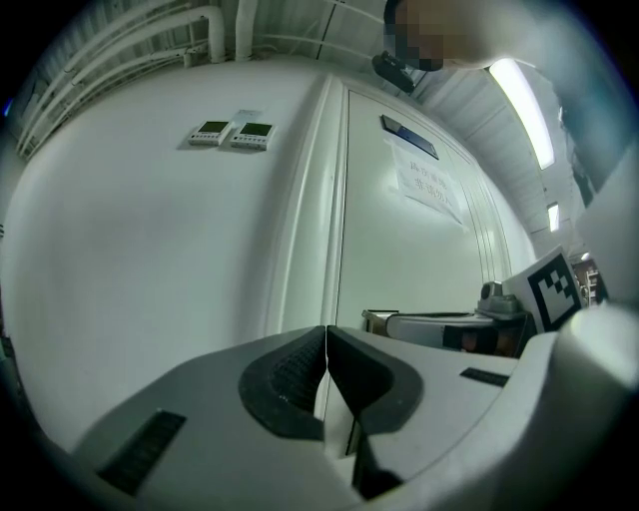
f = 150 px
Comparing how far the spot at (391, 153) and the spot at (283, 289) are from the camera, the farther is the spot at (391, 153).
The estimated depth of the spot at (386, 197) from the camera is 33.1 cm.
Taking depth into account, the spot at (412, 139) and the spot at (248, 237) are 68.0 cm apart.
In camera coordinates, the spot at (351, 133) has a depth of 36.6 cm.
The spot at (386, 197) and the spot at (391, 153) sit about 19.3 cm from each other.
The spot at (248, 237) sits 22.4 cm from the camera.
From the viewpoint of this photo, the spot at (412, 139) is 45.6 cm away.
